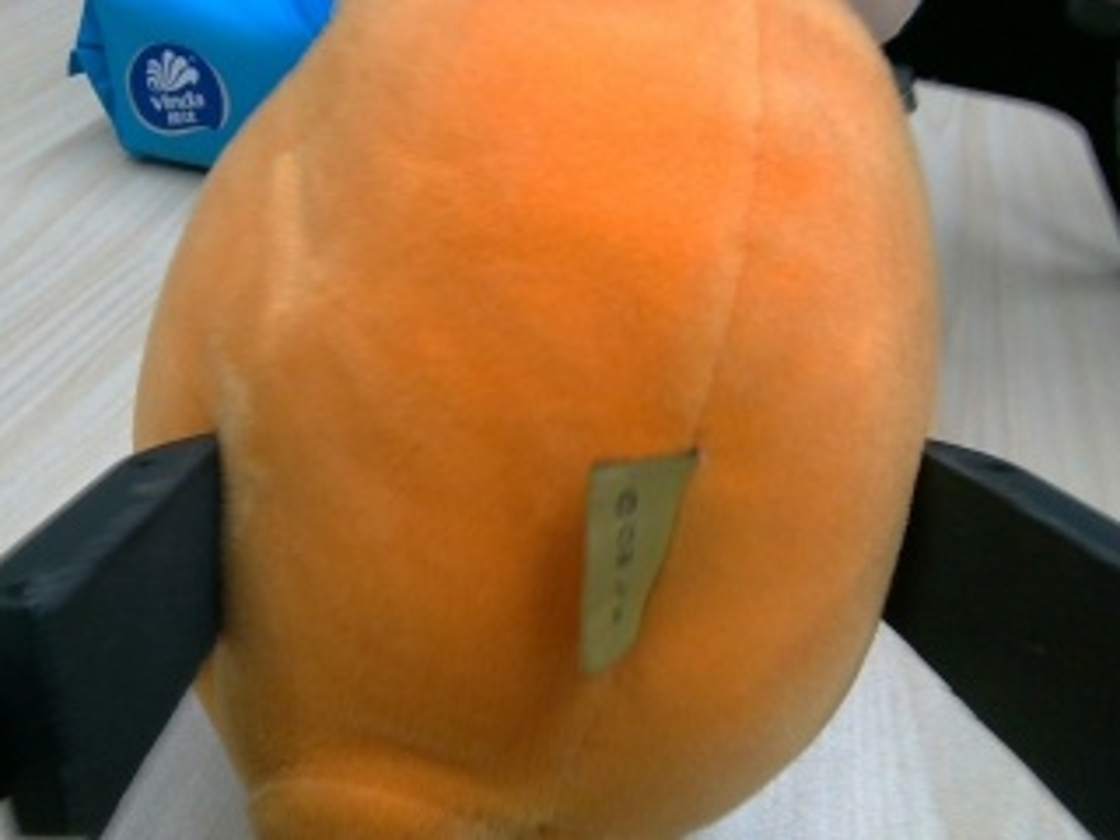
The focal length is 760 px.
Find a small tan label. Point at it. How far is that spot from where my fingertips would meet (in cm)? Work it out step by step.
Where the fingertips would meet: at (555, 463), depth ≈ 11.2 cm
Small tan label: at (628, 561), depth ≈ 6.5 cm
Forward = object depth - fingertip depth = 6.5 - 11.2 = -4.7 cm
Right of the fingertips ≈ 0.2 cm
Down from the fingertips ≈ 0.6 cm
Total distance = √(forward² + right² + down²) = √((-4.7)² + 0.2² + 0.6²) = 4.7 cm
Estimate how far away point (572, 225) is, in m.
0.063
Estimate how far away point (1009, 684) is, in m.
0.071
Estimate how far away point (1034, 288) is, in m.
0.249
